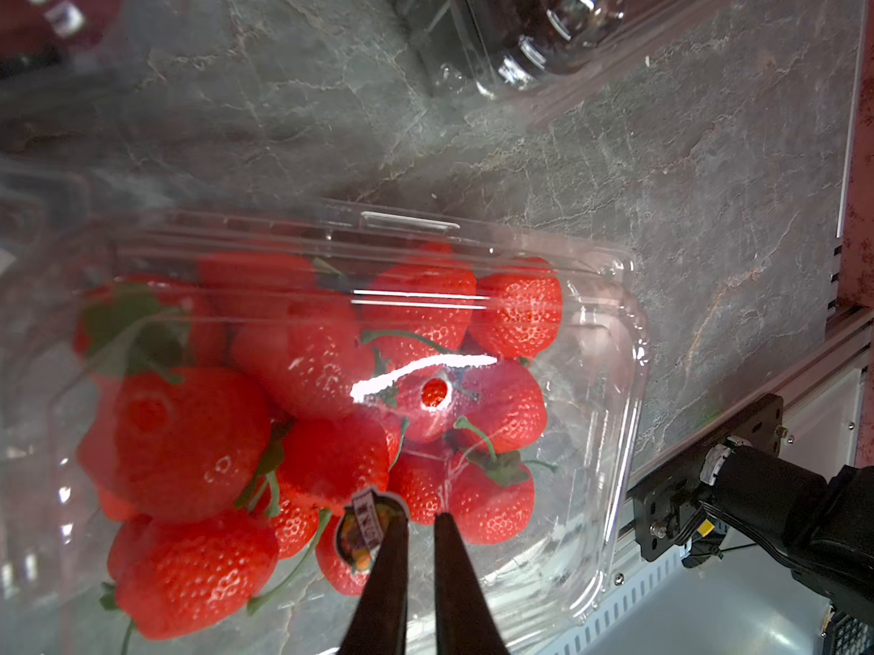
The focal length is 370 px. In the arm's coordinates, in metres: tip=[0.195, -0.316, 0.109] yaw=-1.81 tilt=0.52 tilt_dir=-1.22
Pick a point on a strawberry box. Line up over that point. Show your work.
Strawberry box: pixel (300, 369)
Spot straight below the gripper: (384, 473)
Offset right in the image ≈ -0.024 m
Offset up in the image ≈ 0.035 m
Image right, in the arm's axes = (cos(yaw), sin(yaw)) = (cos(-1.81), sin(-1.81)) = (-0.237, -0.972)
Image up, in the arm's axes = (-sin(yaw), cos(yaw)) = (0.972, -0.237)
Move = offset right × image right + offset up × image up = -0.024 × (-0.237, -0.972) + 0.035 × (0.972, -0.237) = (0.040, 0.015) m
Target = tip + move = (0.195, -0.316) + (0.040, 0.015) = (0.235, -0.301) m
Distance to move = √(0.040² + 0.015²) = 0.043 m
Already lined up (within 0.02 m)? 0.043 ≥ 0.02, so no
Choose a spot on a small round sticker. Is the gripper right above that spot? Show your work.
Small round sticker: pixel (363, 533)
Spot straight below the gripper: (384, 473)
Offset right in the image ≈ -0.015 m
Offset up in the image ≈ 0.001 m
Image right, in the arm's axes = (cos(yaw), sin(yaw)) = (cos(-1.81), sin(-1.81)) = (-0.237, -0.972)
Image up, in the arm's axes = (-sin(yaw), cos(yaw)) = (0.972, -0.237)
Move = offset right × image right + offset up × image up = -0.015 × (-0.237, -0.972) + 0.001 × (0.972, -0.237) = (0.005, 0.014) m
Target = tip + move = (0.195, -0.316) + (0.005, 0.014) = (0.200, -0.302) m
Distance to move = √(0.005² + 0.014²) = 0.015 m
Lined up (within 0.02 m)? 0.015 < 0.02, so yes
